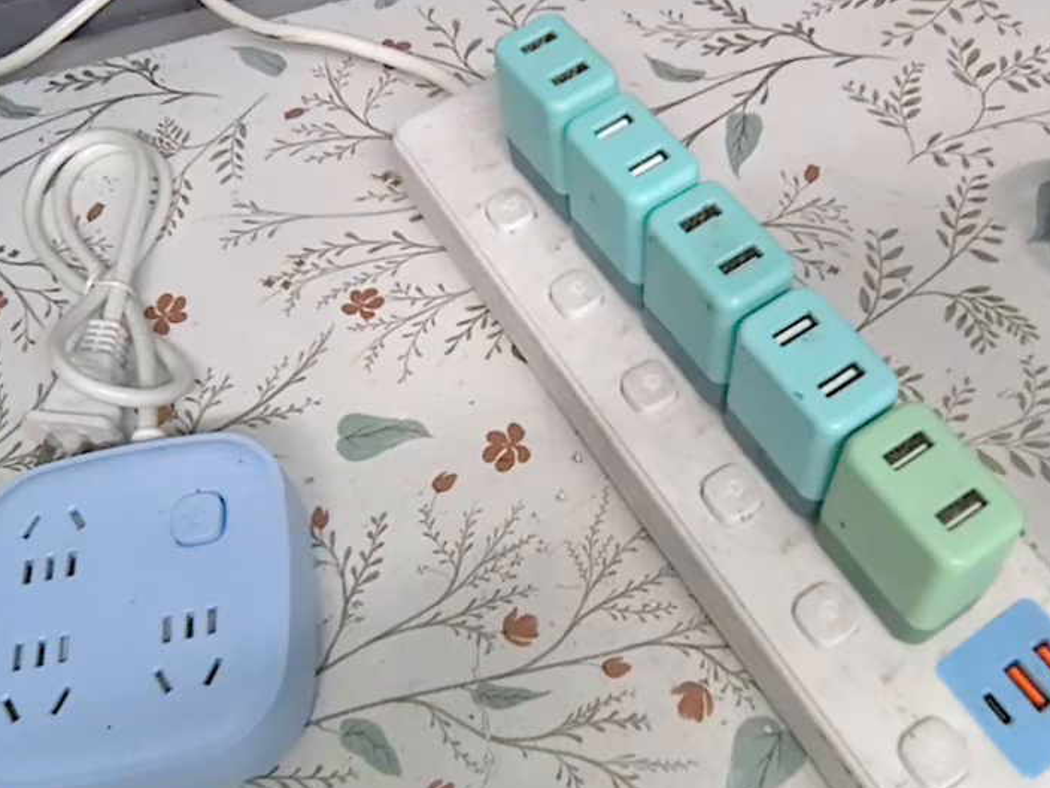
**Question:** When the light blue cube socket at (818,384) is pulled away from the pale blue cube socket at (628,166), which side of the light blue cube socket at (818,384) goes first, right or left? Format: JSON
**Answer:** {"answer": "right"}

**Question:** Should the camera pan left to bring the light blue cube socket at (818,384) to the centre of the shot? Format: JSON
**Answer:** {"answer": "no"}

